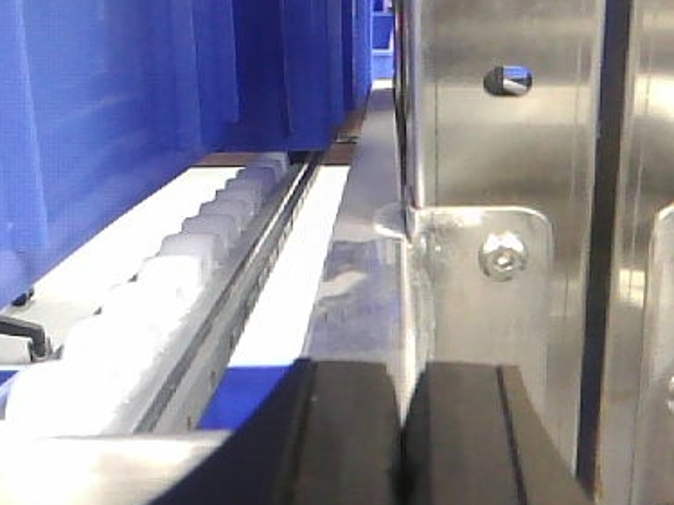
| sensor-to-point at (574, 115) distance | 24.2 centimeters |
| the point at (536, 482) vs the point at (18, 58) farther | the point at (18, 58) |
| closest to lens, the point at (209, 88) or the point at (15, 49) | the point at (15, 49) |
